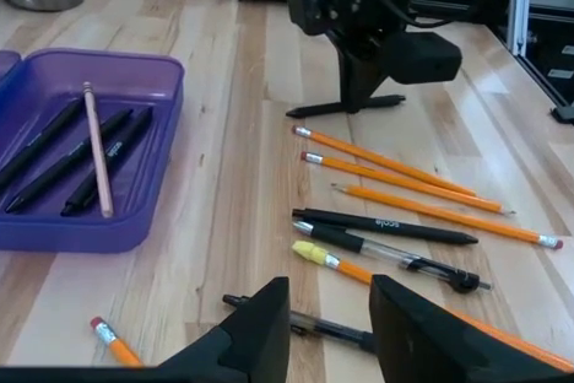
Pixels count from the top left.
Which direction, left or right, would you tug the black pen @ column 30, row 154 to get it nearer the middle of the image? right
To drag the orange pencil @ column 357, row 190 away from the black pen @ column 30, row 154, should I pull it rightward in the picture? yes
